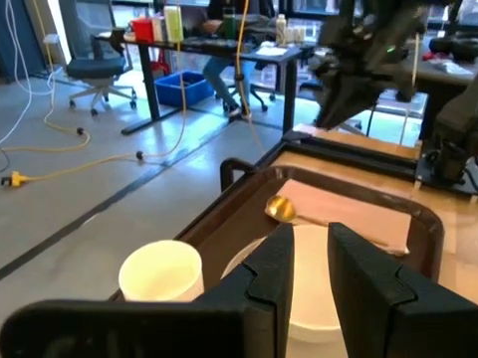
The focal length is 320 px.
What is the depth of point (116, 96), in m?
3.422
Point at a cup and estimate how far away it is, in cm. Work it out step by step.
Position in the image: (161, 270)
Opposite edges: (119, 270), (202, 270)
Apparent size = 202 - 119 = 83 px
True size: about 8.7 cm
Distance from the camera = focal length * true size / apparent size = 320 * 8.7 / 83 = 33.5 cm
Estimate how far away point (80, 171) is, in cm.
220.0
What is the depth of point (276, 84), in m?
3.424
